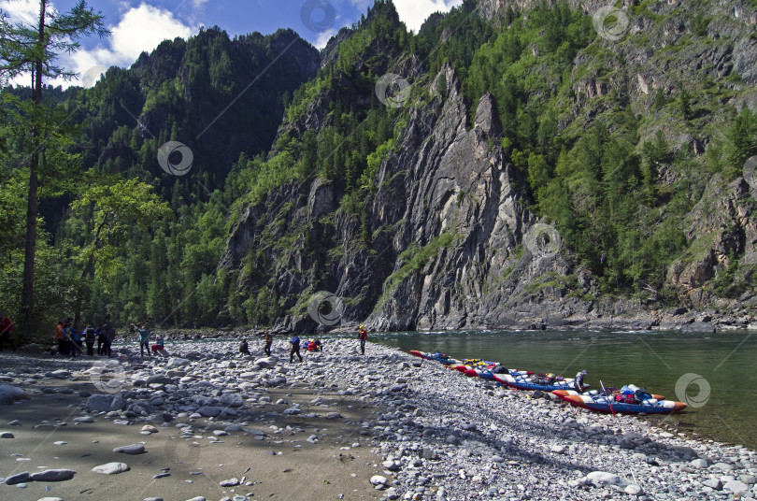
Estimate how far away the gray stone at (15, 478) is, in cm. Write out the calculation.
Edge pixels: (4, 481), (29, 476)
Actual size: about 31.8 cm
Apparent size = sqrt((29 - 4)^2 + (481 - 476)^2) = 25 px
Focal length: about 430 px
Distance = focal length * actual size / apparent size = 430 * 31.8 / 25 = 547.0 cm
